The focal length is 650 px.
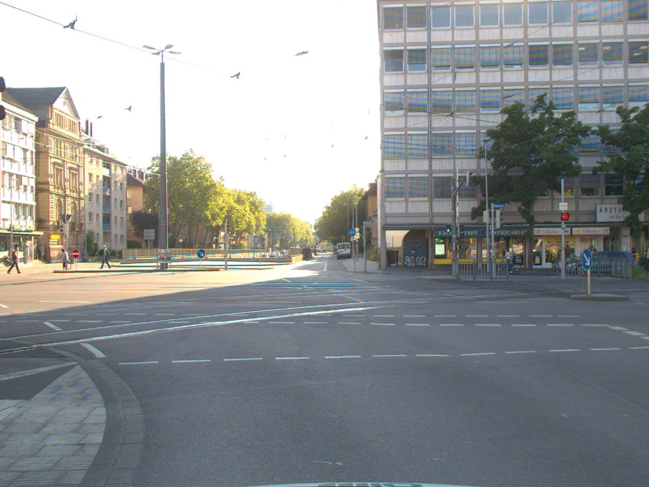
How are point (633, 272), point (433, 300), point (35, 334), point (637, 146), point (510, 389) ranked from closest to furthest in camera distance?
point (510, 389) < point (35, 334) < point (433, 300) < point (633, 272) < point (637, 146)

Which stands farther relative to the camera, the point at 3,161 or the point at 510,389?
the point at 3,161

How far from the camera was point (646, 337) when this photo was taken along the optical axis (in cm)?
1104

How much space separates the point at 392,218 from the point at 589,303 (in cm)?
3285

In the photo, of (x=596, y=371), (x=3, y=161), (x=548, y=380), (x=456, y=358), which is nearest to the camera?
(x=548, y=380)

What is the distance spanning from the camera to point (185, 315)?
15.1 m

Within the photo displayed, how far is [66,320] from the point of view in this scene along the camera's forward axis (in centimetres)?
1398

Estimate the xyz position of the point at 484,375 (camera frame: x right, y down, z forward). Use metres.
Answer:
(1.94, 1.53, 7.95)

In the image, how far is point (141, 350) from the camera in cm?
996

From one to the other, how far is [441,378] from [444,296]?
1282cm

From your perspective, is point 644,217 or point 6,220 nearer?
point 644,217

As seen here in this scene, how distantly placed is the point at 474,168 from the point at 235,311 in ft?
119

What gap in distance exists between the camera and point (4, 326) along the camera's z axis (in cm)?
1299

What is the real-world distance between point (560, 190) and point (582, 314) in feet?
110

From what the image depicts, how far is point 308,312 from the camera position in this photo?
51.1 feet

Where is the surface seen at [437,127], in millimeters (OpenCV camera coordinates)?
(8519, -8367, 49424)

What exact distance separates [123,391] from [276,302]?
1147 cm

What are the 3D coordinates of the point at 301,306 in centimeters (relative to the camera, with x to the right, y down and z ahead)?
(-61, 160, 1744)

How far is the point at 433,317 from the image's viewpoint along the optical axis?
47.1 feet

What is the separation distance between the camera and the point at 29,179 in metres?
74.7

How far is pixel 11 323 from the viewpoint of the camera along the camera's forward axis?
13.7 metres

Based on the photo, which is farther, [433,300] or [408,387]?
[433,300]

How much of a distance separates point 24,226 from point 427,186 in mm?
45941
